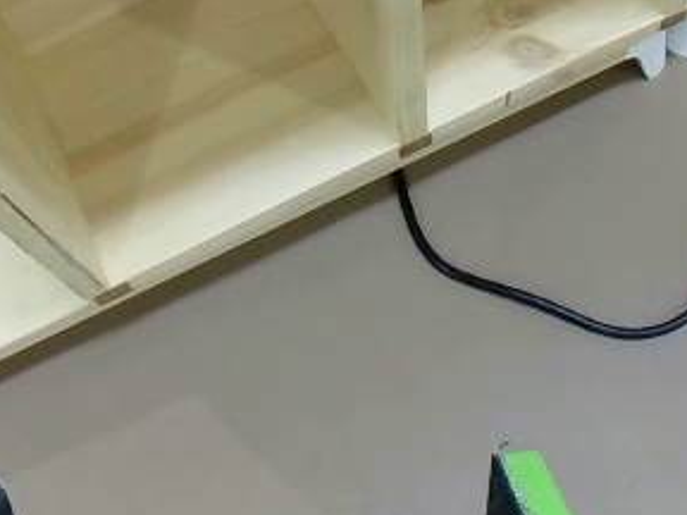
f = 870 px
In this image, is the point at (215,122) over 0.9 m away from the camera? no
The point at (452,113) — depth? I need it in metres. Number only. 0.488
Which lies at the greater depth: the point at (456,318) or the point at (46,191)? point at (456,318)
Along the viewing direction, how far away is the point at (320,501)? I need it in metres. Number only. 0.486
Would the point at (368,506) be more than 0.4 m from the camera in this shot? yes
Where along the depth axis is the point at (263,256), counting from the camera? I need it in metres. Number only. 0.543
